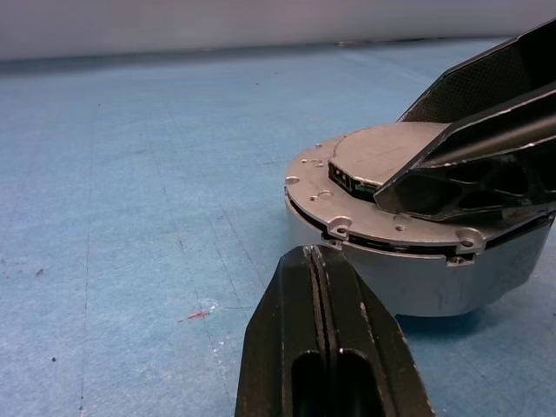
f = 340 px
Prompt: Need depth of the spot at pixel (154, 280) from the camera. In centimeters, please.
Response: Somewhere near 14.0 centimeters.

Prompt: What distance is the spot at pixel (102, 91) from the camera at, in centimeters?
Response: 36.2 centimeters.

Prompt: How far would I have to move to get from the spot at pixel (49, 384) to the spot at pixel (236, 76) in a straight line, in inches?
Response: I'd say 15.3 inches.

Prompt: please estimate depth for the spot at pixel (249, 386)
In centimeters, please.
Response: Somewhere near 5.7 centimeters.

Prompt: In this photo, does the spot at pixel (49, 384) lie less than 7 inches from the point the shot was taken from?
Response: yes

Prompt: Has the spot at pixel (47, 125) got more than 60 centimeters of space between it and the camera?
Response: no

